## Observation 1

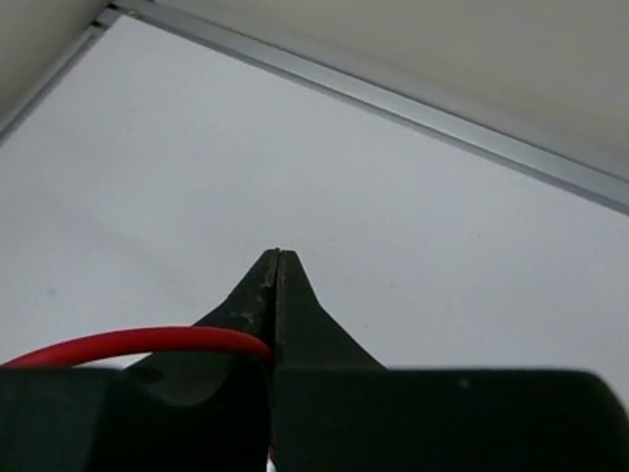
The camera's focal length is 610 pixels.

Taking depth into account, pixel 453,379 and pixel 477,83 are 19.6 in apart.
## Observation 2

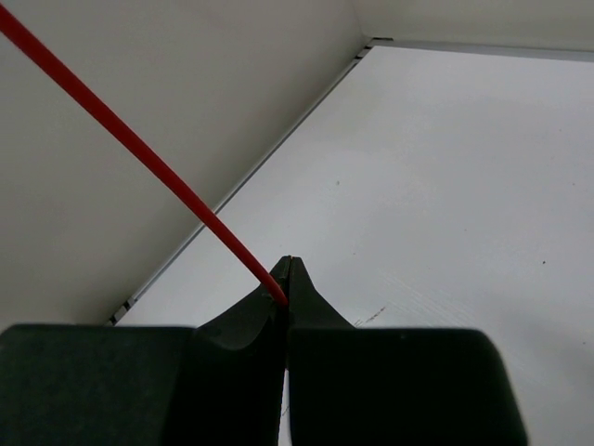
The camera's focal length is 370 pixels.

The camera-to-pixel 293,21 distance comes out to 23.5 in.
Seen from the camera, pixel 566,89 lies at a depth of 16.8 in.
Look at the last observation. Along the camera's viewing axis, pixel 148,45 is 18.8 in out.
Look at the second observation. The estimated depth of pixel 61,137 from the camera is 18.0 in.
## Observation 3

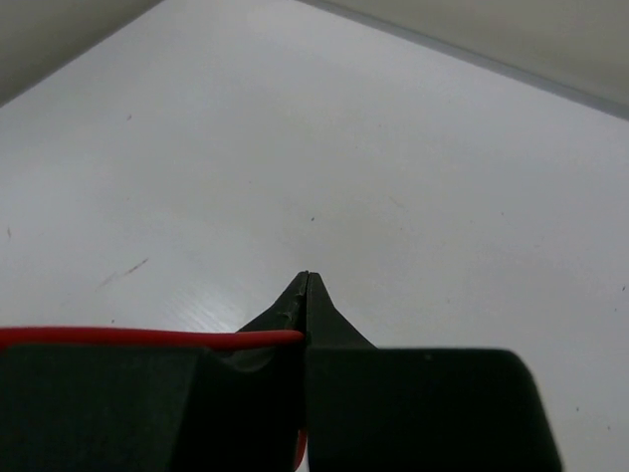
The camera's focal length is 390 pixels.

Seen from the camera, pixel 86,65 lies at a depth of 20.1 in.
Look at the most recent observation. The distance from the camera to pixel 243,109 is 17.3 in.
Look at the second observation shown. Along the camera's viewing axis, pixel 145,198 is 21.9 in out.
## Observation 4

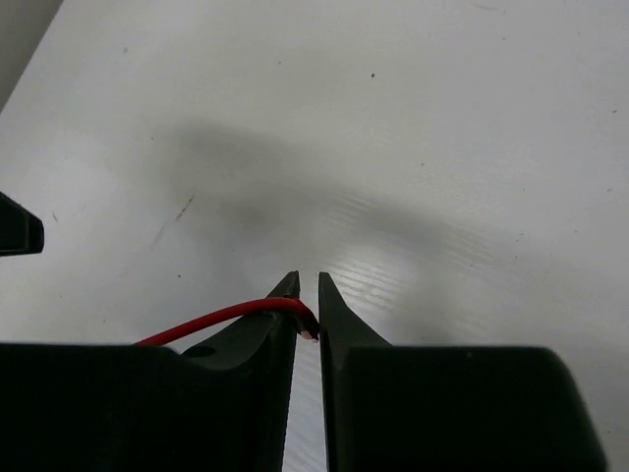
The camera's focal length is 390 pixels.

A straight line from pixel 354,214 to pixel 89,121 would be 11.3 in long.
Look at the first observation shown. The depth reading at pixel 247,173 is 21.2 in.
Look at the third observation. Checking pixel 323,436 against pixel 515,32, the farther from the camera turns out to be pixel 515,32.
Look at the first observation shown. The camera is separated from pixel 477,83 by 19.5 in.
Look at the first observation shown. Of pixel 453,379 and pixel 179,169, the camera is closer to pixel 453,379.
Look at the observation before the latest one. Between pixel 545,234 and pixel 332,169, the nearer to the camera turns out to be pixel 545,234.
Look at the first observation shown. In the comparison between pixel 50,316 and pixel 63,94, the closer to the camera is pixel 50,316.
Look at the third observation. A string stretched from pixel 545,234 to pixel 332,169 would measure 7.8 in.
